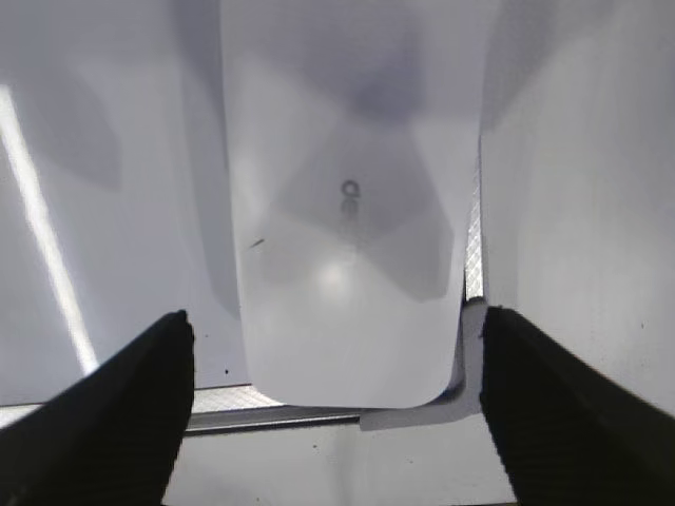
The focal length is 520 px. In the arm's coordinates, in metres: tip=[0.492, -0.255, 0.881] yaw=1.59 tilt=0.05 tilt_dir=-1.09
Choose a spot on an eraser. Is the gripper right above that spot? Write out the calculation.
Eraser: pixel (348, 233)
Spot straight below the gripper: (336, 291)
Gap right in the image ≈ 0.002 m
Gap up in the image ≈ 0.017 m
Image right, in the arm's axes = (cos(yaw), sin(yaw)) = (cos(1.59), sin(1.59)) = (-0.019, 1.000)
Image up, in the arm's axes = (-sin(yaw), cos(yaw)) = (-1.000, -0.019)
Move = gap right · image right + gap up · image up = 0.002 · (-0.019, 1.000) + 0.017 · (-1.000, -0.019) = (-0.017, 0.002) m
New position = tip + move = (0.492, -0.255) + (-0.017, 0.002) = (0.475, -0.253) m
Distance to move = √((-0.017)² + 0.002²) = 0.017 m
Lined up (within 0.02 m)? 0.017 < 0.02, so yes
